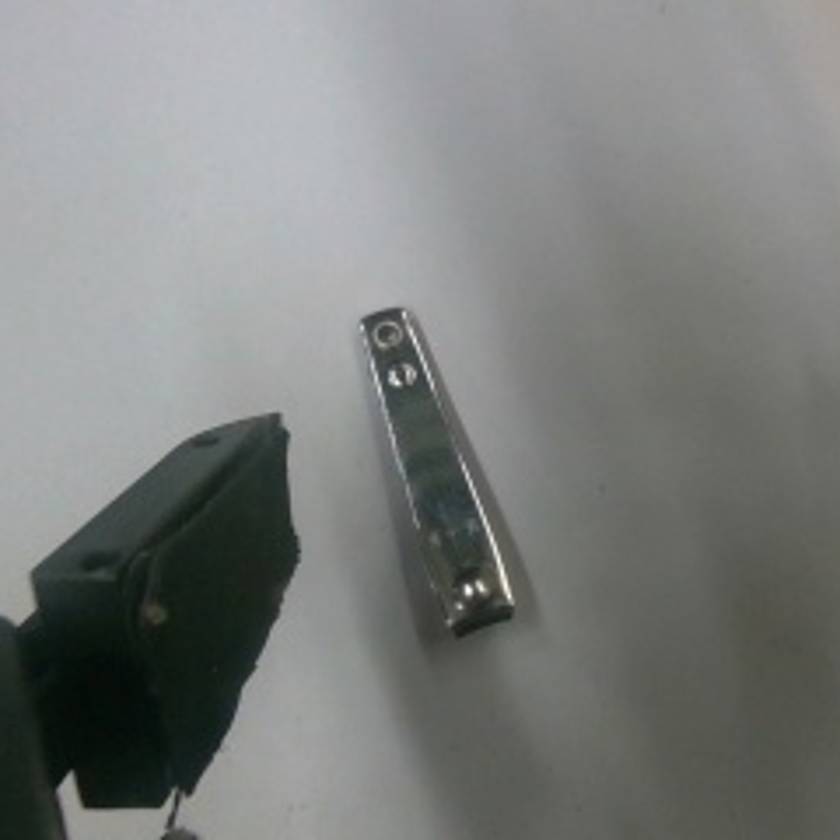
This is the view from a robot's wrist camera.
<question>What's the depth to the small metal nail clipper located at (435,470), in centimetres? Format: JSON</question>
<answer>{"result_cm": 12.8}</answer>
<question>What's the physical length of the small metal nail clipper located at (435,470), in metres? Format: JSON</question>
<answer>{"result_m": 0.057}</answer>
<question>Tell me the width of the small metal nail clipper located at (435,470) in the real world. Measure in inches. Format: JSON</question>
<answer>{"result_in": 0.5}</answer>
